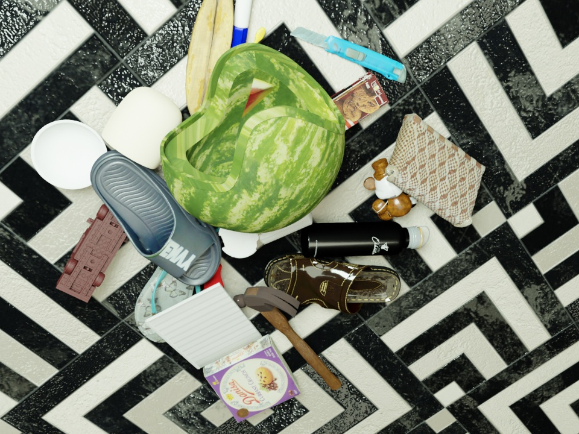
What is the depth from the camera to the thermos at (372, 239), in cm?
98.6
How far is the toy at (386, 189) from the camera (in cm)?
95.2
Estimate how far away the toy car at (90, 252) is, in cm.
91.5
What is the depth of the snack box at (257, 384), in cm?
110.4
